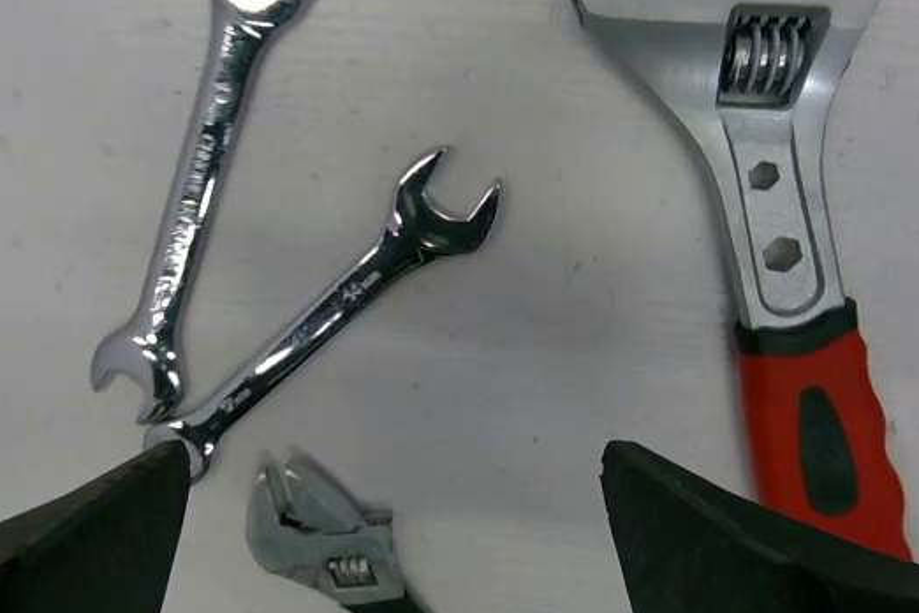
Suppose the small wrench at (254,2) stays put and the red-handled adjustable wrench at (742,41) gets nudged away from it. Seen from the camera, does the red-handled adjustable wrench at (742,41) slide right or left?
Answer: right
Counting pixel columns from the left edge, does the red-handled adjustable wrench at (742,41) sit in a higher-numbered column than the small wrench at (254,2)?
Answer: yes
